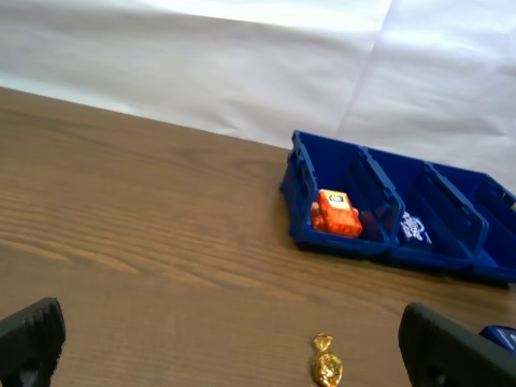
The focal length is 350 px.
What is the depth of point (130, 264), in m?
0.322
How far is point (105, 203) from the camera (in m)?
0.390
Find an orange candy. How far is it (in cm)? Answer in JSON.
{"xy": [333, 213], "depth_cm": 39.2}
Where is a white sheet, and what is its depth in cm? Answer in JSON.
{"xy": [252, 70], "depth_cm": 58.2}
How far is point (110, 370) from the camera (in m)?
0.237
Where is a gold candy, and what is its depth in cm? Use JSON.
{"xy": [326, 360], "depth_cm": 27.2}
